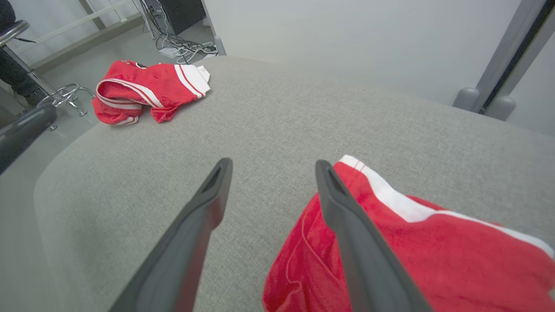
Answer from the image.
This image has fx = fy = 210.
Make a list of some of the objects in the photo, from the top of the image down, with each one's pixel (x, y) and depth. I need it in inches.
1. red cloth: [127, 86]; 13.7 in
2. metal stool: [63, 95]; 49.5 in

